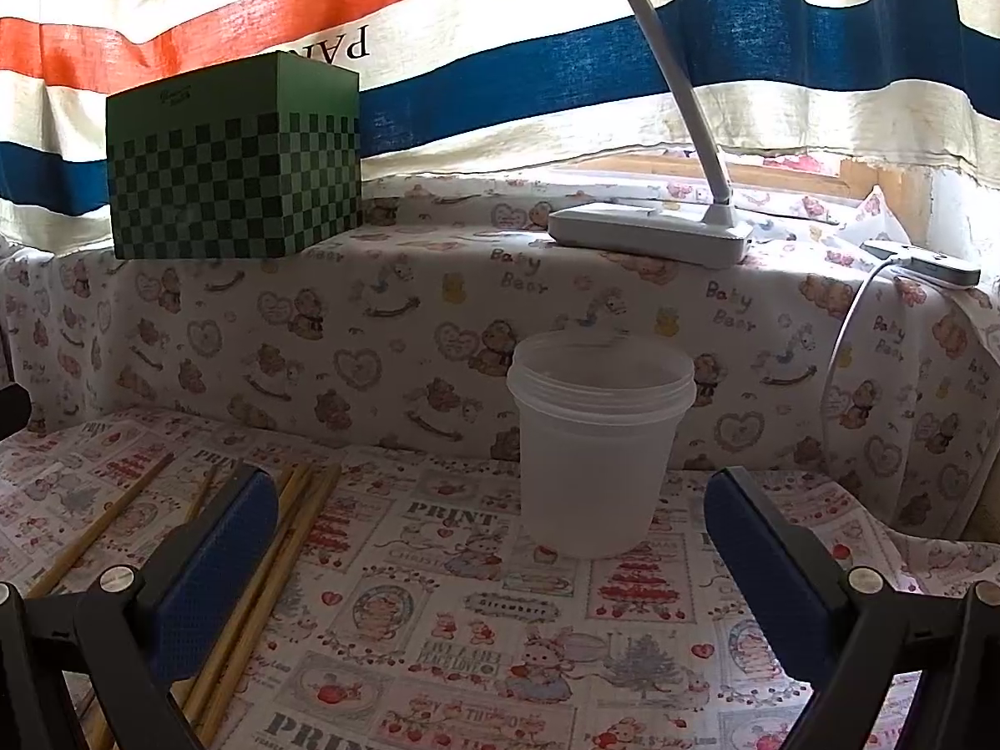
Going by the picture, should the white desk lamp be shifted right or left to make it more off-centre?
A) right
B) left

A) right

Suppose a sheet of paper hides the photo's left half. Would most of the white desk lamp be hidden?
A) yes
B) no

B) no

